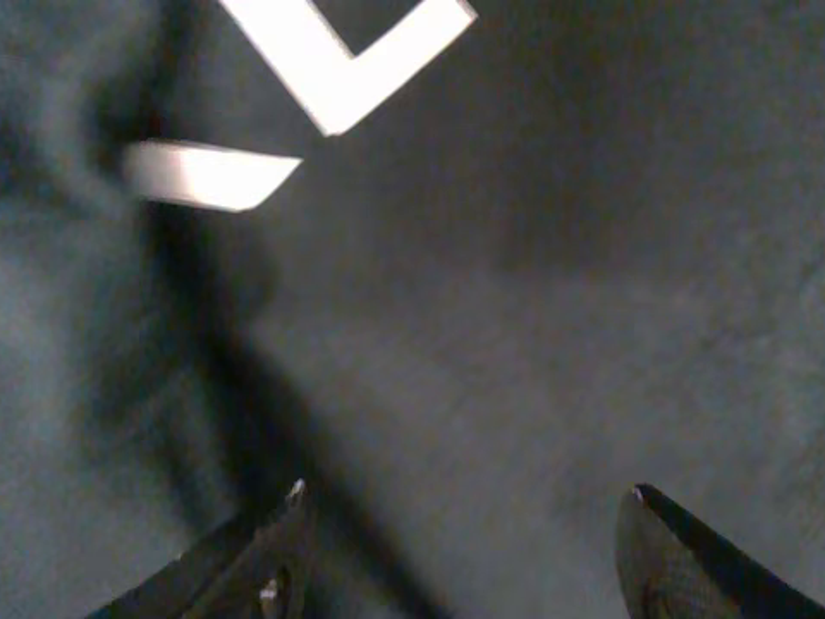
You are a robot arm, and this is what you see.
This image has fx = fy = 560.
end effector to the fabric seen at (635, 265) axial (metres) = 0.068
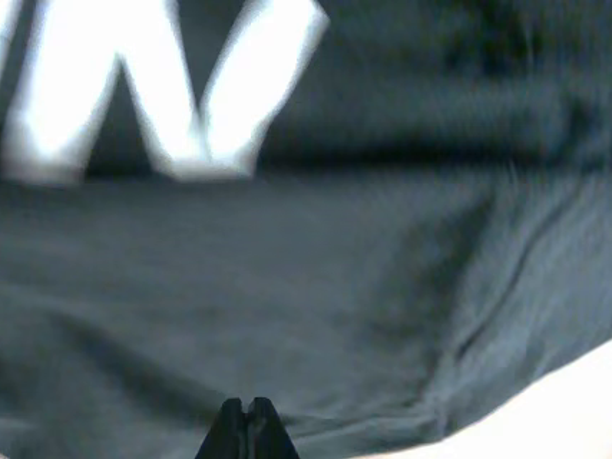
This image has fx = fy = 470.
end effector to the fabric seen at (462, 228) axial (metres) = 0.096
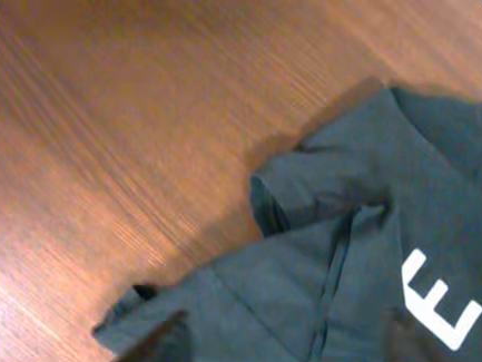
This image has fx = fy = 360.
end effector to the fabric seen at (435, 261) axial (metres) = 0.197
